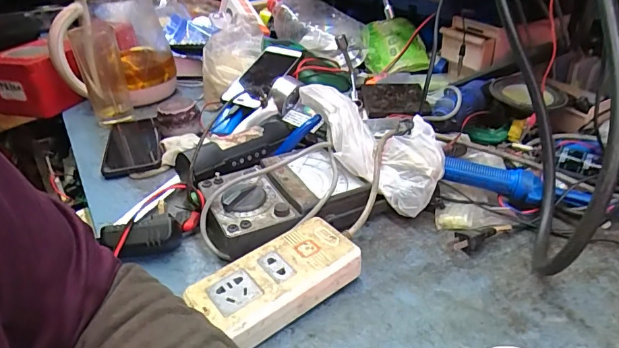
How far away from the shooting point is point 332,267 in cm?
36.8

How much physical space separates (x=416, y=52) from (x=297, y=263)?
0.571 m

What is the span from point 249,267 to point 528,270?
26.4 cm

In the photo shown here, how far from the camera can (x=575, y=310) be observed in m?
0.366

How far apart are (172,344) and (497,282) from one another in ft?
0.962

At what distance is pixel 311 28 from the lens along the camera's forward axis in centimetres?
80.0

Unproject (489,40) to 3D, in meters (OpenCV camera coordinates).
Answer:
(0.280, -0.207, 0.668)

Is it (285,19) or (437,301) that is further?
(285,19)

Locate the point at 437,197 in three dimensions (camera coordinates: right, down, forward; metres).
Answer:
(0.147, 0.027, 0.491)

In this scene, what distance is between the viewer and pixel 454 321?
36.2 centimetres

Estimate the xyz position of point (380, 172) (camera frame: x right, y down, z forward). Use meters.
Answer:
(0.079, -0.001, 0.476)

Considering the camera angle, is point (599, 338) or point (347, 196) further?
point (347, 196)

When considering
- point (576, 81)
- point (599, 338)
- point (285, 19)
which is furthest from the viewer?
point (285, 19)

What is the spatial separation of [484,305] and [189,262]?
283mm

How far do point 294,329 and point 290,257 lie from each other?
6.0 cm

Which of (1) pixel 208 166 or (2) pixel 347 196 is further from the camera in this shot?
(1) pixel 208 166

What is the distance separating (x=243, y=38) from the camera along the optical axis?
2.531ft

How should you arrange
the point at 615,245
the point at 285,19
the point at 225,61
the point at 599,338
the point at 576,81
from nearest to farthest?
the point at 599,338
the point at 615,245
the point at 576,81
the point at 225,61
the point at 285,19

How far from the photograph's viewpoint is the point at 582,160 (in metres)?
0.505

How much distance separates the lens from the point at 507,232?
0.453 meters

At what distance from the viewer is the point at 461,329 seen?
1.165 ft

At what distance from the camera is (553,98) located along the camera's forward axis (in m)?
0.588

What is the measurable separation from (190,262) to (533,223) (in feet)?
1.187
